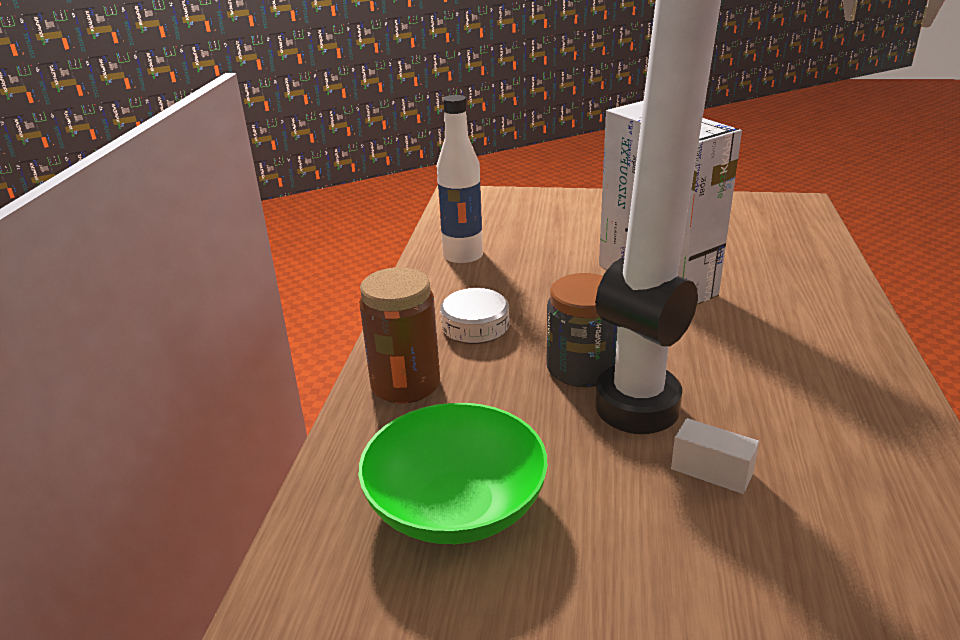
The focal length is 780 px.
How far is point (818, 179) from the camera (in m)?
3.523
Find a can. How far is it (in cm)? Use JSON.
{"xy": [475, 315], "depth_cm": 94.1}
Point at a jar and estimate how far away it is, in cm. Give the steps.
Position in the image: (578, 332)
Endpoints: (582, 273), (582, 386)
Apparent span = 386 − 273 = 113 px
Actual span ≈ 12.4 cm
Distance from the camera = focal length × actual span ÷ apparent span = 780 × 12.4 ÷ 113 = 85.6 cm
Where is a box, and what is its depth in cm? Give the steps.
Position in the image: (714, 455)
Endpoints: (674, 443), (753, 468)
Apparent span = √((753 − 674)² + (468 − 443)²) = 83 px
Actual span ≈ 7.2 cm
Distance from the camera = focal length × actual span ÷ apparent span = 780 × 7.2 ÷ 83 = 67.7 cm
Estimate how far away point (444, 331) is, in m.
0.965
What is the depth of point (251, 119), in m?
3.366
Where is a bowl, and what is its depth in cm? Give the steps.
Position in the image: (453, 472)
Endpoints: (359, 473), (545, 473)
Apparent span = 545 − 359 = 186 px
Actual span ≈ 16.7 cm
Distance from the camera = focal length × actual span ÷ apparent span = 780 × 16.7 ÷ 186 = 70.0 cm
